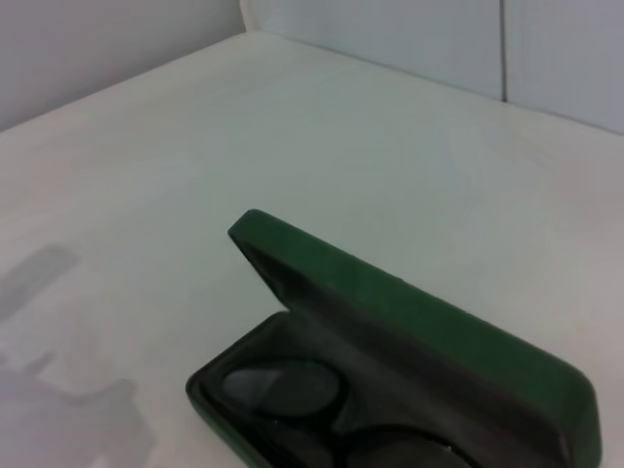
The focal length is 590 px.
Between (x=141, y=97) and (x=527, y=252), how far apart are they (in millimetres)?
412

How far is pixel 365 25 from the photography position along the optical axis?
52.4cm

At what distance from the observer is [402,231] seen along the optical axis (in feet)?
1.105

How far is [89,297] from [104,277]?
0.017 metres

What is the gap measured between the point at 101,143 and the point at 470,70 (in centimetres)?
30.9

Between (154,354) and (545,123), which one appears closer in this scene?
(154,354)

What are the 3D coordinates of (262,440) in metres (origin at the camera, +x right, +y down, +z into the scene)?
(-0.022, 0.080, 0.233)

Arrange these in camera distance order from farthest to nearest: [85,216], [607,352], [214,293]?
1. [85,216]
2. [214,293]
3. [607,352]

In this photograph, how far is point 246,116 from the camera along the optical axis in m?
0.495

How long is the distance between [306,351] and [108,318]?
0.409 ft

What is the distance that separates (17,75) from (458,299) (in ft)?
1.630

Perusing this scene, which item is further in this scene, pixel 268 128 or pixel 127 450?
pixel 268 128

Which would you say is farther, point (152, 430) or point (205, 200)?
point (205, 200)

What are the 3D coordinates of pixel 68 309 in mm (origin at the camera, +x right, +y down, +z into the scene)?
(-141, 42, 336)

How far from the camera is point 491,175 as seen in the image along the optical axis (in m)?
0.365

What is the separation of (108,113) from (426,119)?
30.3 centimetres

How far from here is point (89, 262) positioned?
36.9 centimetres

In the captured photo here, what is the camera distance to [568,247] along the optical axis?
0.997 feet

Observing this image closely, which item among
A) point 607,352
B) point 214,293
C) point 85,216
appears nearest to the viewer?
point 607,352

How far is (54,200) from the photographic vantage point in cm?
44.3

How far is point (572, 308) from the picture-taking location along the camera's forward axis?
272 millimetres

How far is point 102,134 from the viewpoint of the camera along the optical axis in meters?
0.522

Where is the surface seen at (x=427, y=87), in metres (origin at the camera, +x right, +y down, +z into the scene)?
(0.087, -0.119, 0.474)
